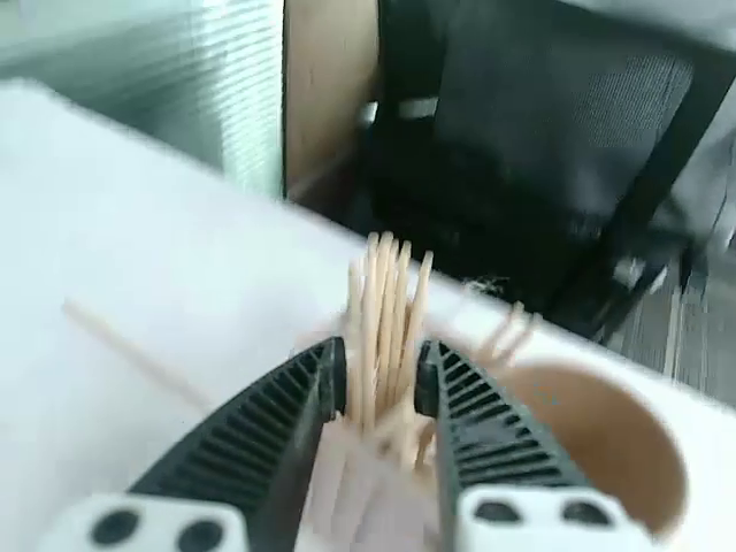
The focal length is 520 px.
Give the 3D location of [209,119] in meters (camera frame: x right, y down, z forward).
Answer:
(-0.292, -0.270, 0.891)

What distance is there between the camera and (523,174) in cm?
71.2

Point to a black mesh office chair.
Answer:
[541,174]

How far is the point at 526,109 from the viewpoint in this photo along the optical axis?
660mm

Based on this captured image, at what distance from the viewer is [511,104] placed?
26.39 inches

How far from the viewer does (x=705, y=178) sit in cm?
66.4

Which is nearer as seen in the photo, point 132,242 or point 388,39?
point 132,242

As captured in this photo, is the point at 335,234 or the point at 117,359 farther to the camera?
the point at 335,234

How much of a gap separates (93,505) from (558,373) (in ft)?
0.601

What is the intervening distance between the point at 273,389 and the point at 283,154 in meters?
1.003

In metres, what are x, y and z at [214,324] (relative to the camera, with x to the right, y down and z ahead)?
(-0.130, 0.038, 0.406)

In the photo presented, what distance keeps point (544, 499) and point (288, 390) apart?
0.188 ft

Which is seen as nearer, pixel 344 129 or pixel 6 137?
pixel 6 137

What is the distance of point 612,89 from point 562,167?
0.120 m

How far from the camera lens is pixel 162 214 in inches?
18.91

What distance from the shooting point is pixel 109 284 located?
41.5 centimetres

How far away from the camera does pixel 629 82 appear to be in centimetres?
55.0

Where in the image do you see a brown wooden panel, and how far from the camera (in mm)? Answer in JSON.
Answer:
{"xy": [327, 92], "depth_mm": 1050}

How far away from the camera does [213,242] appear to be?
0.467 m
